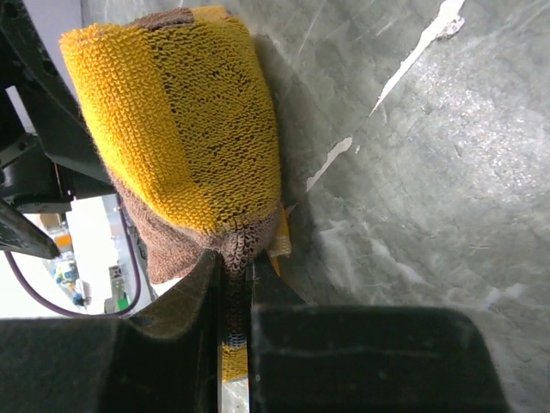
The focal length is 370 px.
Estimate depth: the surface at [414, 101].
Looks like 89 millimetres.
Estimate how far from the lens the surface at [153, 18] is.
Somewhere near 104 millimetres.
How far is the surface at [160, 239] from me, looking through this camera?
It's about 139 millimetres away.
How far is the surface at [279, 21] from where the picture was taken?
Its depth is about 128 millimetres.
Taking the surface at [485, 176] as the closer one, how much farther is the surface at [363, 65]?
22 millimetres behind.
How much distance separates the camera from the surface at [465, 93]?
About 78 millimetres from the camera.
